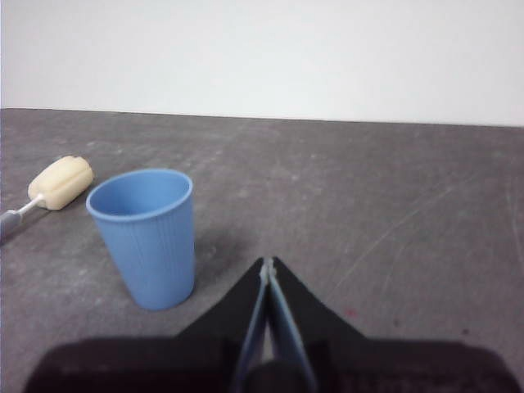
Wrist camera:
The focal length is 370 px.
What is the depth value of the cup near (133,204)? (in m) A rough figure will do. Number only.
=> 0.33
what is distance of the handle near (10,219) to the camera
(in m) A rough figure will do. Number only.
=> 0.43
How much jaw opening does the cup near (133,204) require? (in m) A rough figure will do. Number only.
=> 0.07
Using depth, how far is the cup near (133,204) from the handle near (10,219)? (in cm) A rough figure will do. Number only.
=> 21
